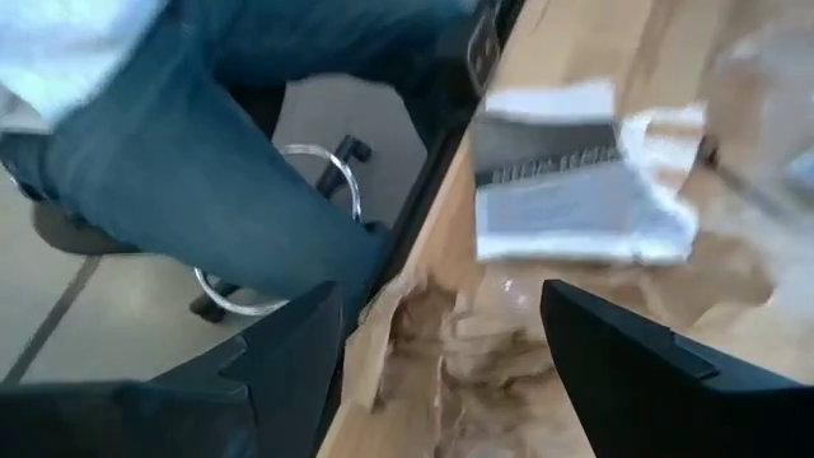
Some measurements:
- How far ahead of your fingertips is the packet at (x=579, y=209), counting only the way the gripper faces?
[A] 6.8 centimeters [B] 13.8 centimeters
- [B] 13.8 centimeters
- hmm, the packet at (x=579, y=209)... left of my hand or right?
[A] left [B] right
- [B] right
